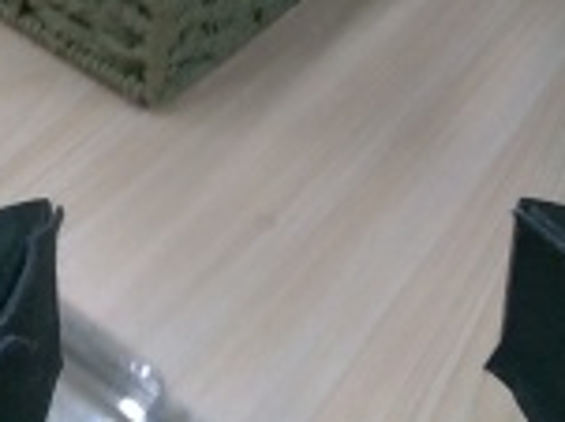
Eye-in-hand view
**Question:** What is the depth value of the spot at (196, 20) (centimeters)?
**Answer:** Maybe 24.3 centimeters.

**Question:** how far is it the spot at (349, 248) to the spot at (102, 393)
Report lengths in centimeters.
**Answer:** 8.4 centimeters or so.

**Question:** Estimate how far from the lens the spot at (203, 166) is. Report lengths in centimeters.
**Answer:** 24.4 centimeters, roughly.

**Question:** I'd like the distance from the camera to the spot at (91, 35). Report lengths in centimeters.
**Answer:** 24.8 centimeters.

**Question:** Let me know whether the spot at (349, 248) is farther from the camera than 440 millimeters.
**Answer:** No.

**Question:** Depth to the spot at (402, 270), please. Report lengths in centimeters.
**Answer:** 23.5 centimeters from the camera.

